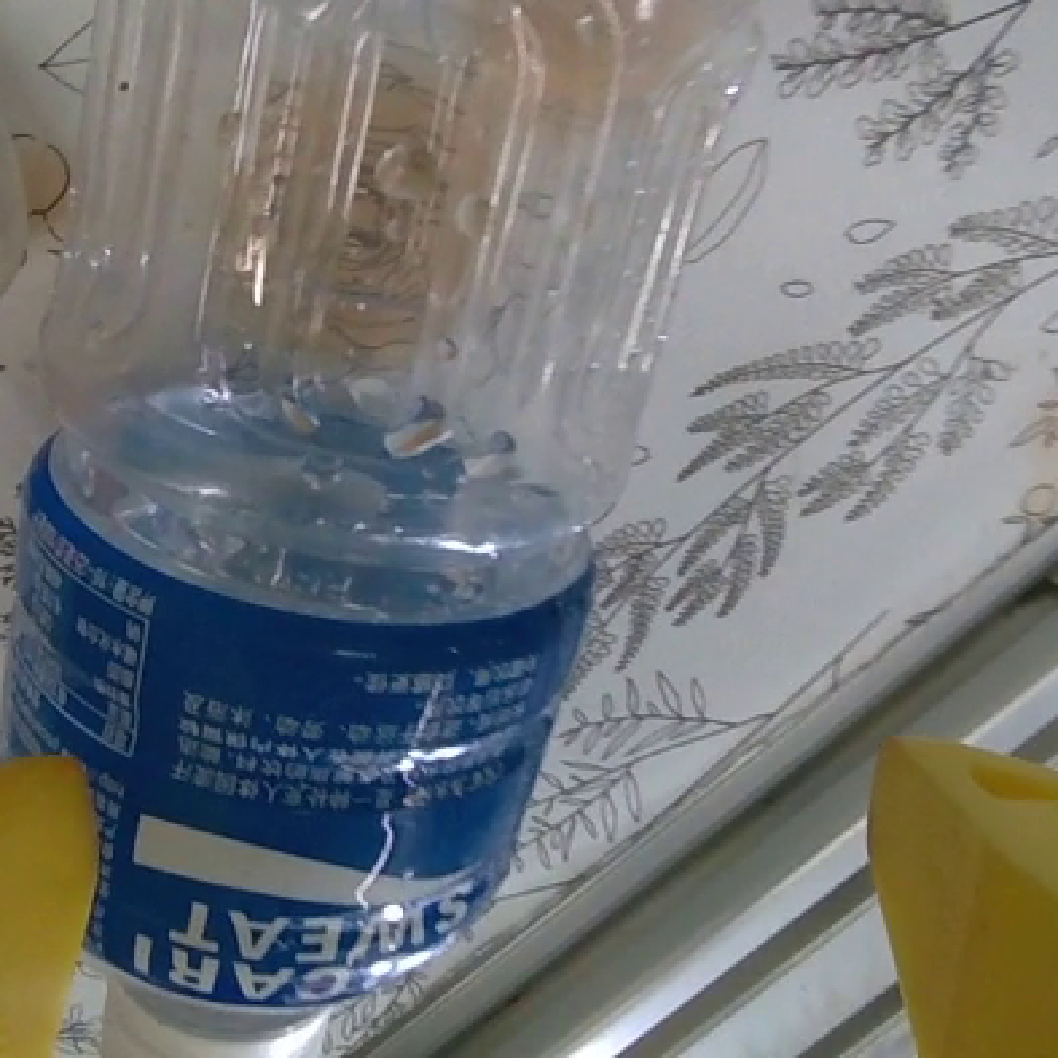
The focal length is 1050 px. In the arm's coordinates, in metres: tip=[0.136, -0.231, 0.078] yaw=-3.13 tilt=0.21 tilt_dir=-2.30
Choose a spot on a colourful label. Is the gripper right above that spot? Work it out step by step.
Colourful label: pixel (312, 782)
Spot straight below the gripper: (466, 764)
Offset right in the picture ≈ -0.014 m
Offset up in the picture ≈ 0.001 m
Picture right, in the arm's axes = (cos(yaw), sin(yaw)) = (cos(-3.13), sin(-3.13)) = (-1.000, -0.012)
Picture up, in the arm's axes = (-sin(yaw), cos(yaw)) = (0.012, -1.000)
Move = offset right * picture right + offset up * picture up = -0.014 * (-1.000, -0.012) + 0.001 * (0.012, -1.000) = (0.014, -0.001) m
Target = tip + move = (0.136, -0.231) + (0.014, -0.001) = (0.150, -0.232) m
Length of the move = sqrt(0.014^2 + (-0.001)^2) = 0.014 m
Lined up (within 0.02 m)? 0.014 < 0.02, so yes
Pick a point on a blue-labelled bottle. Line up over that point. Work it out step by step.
Blue-labelled bottle: pixel (425, 36)
Spot straight below the gripper: (466, 764)
Offset right in the picture ≈ 0.005 m (measured parallel to the ground, though from here the point appears left of the landing spot)
Offset up in the picture ≈ 0.068 m
Picture right, in the arm's axes = (cos(yaw), sin(yaw)) = (cos(-3.13), sin(-3.13)) = (-1.000, -0.012)
Picture up, in the arm's axes = (-sin(yaw), cos(yaw)) = (0.012, -1.000)
Move = offset right * picture right + offset up * picture up = 0.005 * (-1.000, -0.012) + 0.068 * (0.012, -1.000) = (-0.004, -0.068) m
Target = tip + move = (0.136, -0.231) + (-0.004, -0.068) = (0.132, -0.299) m
Length of the move = sqrt((-0.004)^2 + (-0.068)^2) = 0.068 m
Lined up before the move (within 0.02 m)? 0.068 >= 0.02, so no
